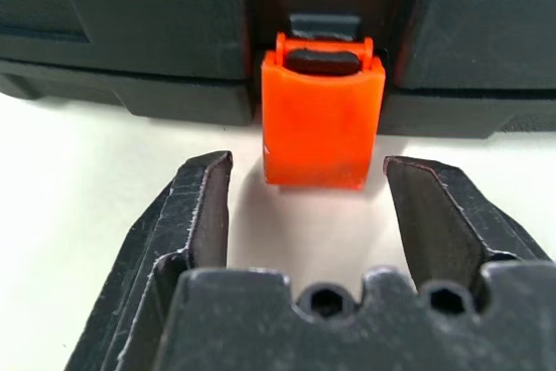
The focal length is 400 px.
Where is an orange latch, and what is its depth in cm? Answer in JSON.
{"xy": [322, 121], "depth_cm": 9.4}
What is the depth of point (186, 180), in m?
0.088
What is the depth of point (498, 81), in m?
0.094
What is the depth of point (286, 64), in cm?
9.2
